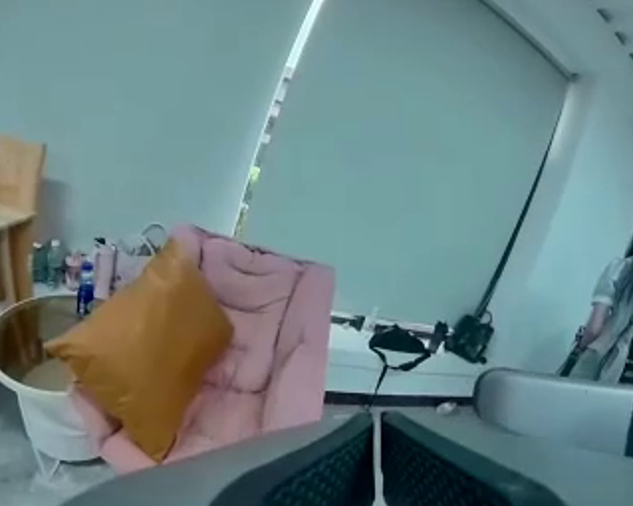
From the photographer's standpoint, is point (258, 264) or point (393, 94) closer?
point (258, 264)

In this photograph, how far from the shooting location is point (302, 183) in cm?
146.8

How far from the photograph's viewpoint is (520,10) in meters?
1.28

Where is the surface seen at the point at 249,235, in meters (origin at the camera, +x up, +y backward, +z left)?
(0.089, -1.490, 0.333)

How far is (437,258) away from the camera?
1744 millimetres

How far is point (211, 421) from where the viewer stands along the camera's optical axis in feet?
2.69

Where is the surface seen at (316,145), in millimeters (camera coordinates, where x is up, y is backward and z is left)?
(520, -1428, 8)

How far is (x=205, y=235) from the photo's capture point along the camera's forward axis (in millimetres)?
1143

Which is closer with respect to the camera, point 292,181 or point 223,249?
point 223,249

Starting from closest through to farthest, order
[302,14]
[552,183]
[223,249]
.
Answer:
[223,249] → [302,14] → [552,183]

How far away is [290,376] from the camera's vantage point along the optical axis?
2.835ft

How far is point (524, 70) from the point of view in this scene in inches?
58.32

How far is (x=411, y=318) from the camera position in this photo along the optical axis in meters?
1.83

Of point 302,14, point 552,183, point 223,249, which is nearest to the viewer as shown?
point 223,249

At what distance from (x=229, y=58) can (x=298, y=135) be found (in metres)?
0.49

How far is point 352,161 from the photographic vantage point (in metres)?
1.48

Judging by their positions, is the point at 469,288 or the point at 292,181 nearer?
the point at 292,181

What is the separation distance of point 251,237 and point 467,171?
4.203 ft

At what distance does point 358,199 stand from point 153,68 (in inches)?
45.84

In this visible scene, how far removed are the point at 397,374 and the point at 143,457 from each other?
142.2cm

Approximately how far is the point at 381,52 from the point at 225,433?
1.73 meters

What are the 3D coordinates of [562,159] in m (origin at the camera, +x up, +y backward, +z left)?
(0.657, -1.548, -1.599)

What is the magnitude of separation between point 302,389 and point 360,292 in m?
0.94
